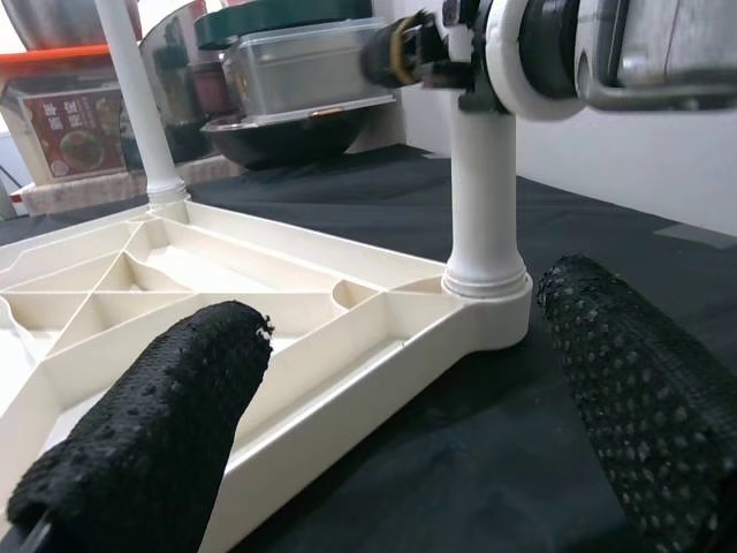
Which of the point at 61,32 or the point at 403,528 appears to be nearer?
the point at 403,528

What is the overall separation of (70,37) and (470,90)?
3.695 ft

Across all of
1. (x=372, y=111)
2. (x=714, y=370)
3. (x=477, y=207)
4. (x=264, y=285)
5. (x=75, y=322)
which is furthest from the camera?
(x=372, y=111)

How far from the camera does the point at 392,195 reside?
58.1 centimetres

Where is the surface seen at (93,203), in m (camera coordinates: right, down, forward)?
(-0.638, -0.153, 1.067)

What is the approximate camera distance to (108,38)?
499 millimetres

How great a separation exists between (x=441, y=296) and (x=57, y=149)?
1115 mm

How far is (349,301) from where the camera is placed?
0.295 m

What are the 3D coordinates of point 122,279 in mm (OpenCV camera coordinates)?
(-215, 8, 401)

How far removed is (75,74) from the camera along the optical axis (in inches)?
39.21

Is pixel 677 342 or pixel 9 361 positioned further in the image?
pixel 9 361

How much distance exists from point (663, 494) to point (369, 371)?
0.147 m

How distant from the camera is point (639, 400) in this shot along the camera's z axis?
66 millimetres

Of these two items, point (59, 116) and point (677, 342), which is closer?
point (677, 342)

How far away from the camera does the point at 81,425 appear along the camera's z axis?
5.9 centimetres

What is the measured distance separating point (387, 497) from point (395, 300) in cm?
11.1

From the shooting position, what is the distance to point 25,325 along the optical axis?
35.6 cm

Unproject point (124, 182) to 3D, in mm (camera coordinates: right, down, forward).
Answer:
(-571, -202, 1075)

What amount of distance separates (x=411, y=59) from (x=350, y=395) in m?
0.150

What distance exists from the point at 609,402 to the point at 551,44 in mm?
133

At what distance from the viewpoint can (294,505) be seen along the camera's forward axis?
7.21 inches

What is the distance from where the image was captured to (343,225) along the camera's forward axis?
488 mm

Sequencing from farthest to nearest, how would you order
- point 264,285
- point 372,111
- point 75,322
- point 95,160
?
point 95,160 → point 372,111 → point 264,285 → point 75,322
